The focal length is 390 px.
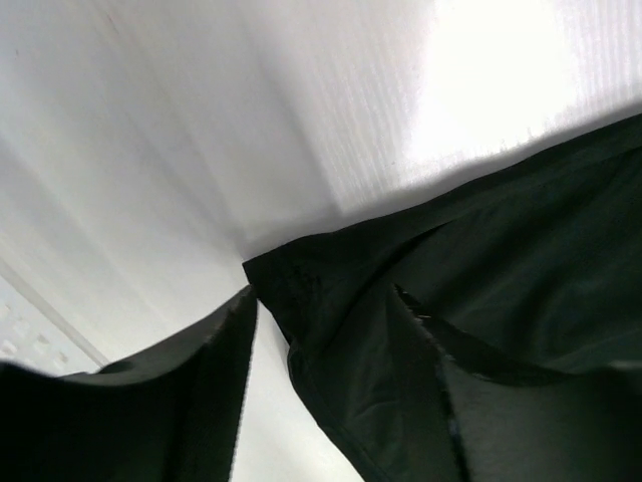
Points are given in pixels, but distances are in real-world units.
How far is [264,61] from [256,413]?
18.1 centimetres

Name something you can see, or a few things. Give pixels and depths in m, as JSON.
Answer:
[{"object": "counter", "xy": [201, 121], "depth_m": 0.129}, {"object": "t-shirt", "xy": [542, 231], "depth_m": 0.157}]

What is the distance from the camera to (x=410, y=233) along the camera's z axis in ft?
0.514

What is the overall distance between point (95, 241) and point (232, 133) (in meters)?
0.072

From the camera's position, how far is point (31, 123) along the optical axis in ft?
0.417

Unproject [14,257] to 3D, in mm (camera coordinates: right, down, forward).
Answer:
(-123, 5, 154)

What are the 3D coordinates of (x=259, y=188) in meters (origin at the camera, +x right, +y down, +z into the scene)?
(-0.024, -0.020, 0.144)

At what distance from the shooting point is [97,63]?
119mm

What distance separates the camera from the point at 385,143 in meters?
0.137

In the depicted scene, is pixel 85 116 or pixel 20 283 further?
pixel 20 283

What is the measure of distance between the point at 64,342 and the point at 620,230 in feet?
0.809

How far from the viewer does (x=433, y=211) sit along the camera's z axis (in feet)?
0.496

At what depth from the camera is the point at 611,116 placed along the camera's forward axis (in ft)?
0.442

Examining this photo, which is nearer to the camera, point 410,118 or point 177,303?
point 410,118

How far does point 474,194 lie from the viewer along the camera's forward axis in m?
0.147

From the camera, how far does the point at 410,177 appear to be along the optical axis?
0.144 meters

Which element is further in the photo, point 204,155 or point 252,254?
point 252,254

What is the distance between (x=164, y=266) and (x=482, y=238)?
131 mm
